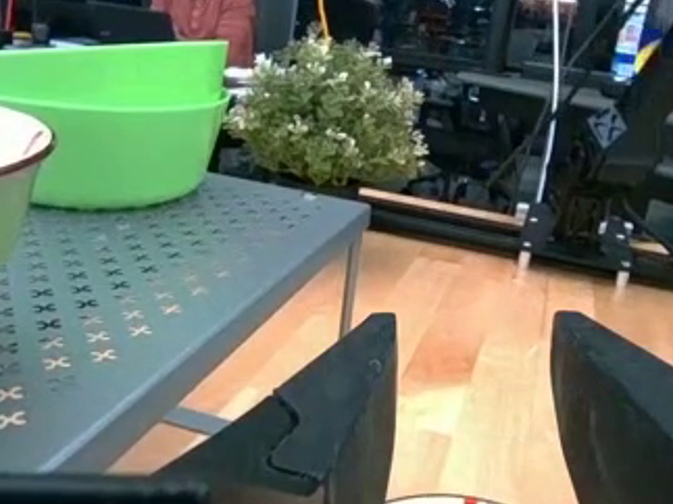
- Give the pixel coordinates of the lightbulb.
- not in frame
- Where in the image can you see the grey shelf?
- (146, 294)
